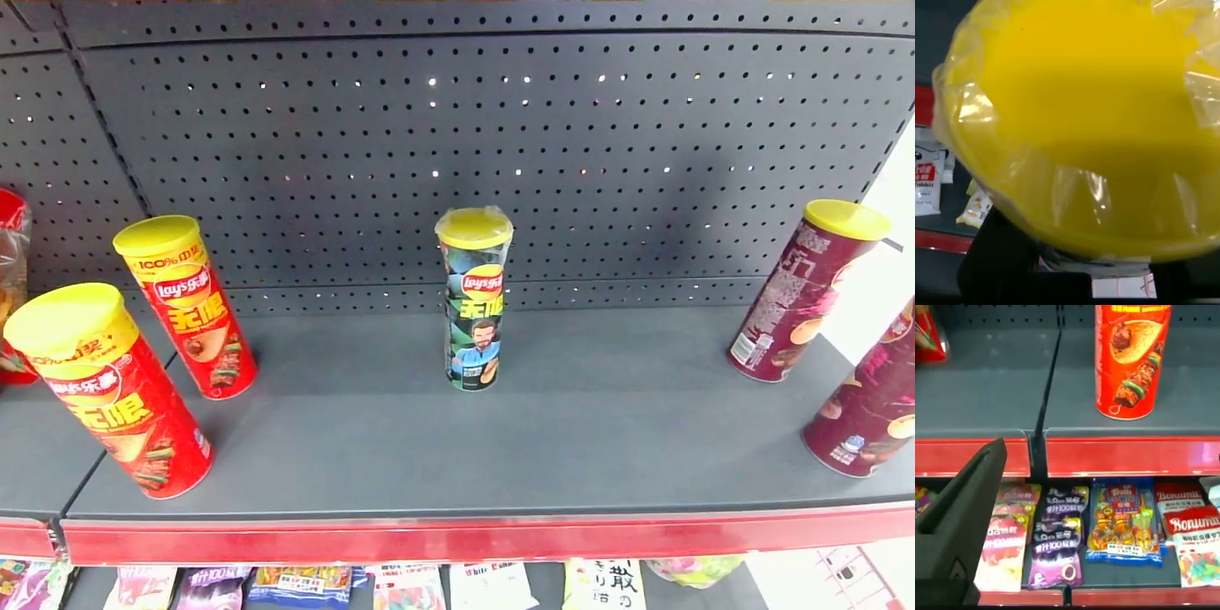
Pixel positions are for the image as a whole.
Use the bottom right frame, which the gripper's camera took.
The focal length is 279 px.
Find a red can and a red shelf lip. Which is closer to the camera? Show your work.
Red can: at (1130, 356), depth ≈ 24.1 cm
Red shelf lip: at (1119, 457), depth ≈ 27.4 cm
Compare the depths: 24.1 < 27.4
Closer: red can
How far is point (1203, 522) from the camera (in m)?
0.614
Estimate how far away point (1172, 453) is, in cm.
27.3
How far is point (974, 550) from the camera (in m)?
0.093
